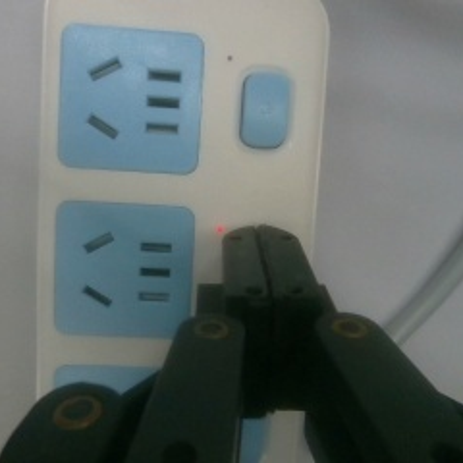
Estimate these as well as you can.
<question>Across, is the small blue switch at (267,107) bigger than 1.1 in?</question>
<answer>no</answer>
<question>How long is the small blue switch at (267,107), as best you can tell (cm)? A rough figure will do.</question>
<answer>Looks like 2 cm.</answer>
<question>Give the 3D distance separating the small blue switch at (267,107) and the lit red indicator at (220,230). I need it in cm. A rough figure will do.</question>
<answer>Somewhere around 3 cm.</answer>
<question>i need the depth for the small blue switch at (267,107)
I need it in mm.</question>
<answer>Depth: 104 mm.</answer>
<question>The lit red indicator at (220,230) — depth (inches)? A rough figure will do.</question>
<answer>Depth: 4 in.</answer>
